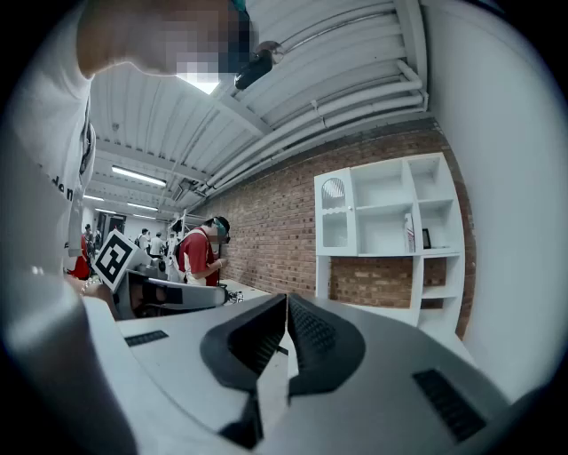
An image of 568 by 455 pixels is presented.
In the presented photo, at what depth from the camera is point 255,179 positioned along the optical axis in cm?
208.7

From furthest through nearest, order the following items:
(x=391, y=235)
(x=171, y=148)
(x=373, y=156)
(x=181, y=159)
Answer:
(x=181, y=159)
(x=171, y=148)
(x=373, y=156)
(x=391, y=235)

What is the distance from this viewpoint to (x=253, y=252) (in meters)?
1.858

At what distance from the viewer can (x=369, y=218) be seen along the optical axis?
3.276 ft

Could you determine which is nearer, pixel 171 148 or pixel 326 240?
pixel 326 240

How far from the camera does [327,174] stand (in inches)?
39.75

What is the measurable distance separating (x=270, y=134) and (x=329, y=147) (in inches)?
26.97

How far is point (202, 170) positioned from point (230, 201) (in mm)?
1038

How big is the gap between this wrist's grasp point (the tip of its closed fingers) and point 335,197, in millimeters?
956

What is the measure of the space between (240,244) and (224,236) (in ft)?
2.794

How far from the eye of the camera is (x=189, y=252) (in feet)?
2.999

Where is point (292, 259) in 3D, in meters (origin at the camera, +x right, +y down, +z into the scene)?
(0.056, 0.345, 1.466)

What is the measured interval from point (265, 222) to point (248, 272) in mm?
768

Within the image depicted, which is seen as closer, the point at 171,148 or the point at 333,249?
the point at 333,249

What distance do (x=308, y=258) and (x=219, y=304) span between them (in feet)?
4.165

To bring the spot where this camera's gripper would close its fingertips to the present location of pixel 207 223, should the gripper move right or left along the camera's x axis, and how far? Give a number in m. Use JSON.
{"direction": "left", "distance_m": 0.760}

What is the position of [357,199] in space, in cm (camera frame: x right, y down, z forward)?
(58.9, -24.1, 104.8)

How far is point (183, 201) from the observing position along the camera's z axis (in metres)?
3.367

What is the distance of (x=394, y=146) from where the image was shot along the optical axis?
95.4 centimetres

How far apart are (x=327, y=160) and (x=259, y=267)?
1563mm

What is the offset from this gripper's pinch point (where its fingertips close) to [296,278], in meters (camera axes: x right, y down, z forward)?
(0.109, 0.492, 1.288)

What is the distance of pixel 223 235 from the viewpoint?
122.6 cm

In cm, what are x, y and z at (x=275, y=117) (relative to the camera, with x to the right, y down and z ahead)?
(-15.0, -139.8, 142.1)

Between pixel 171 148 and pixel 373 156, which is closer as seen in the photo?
pixel 373 156

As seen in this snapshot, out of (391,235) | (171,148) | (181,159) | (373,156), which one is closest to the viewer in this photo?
(391,235)

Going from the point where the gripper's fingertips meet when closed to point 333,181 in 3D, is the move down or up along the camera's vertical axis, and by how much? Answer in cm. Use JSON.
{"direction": "up", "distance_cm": 40.8}

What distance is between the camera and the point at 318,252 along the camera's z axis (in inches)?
38.04
